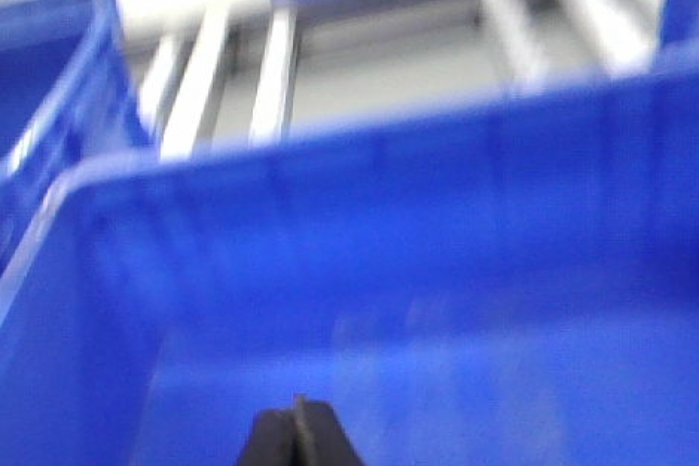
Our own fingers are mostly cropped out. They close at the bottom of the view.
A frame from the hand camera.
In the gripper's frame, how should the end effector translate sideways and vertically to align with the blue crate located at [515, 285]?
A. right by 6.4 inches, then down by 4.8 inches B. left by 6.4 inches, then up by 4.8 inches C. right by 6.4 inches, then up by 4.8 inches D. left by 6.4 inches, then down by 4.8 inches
A. right by 6.4 inches, then down by 4.8 inches
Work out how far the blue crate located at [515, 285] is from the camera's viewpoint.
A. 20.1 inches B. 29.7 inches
A. 20.1 inches
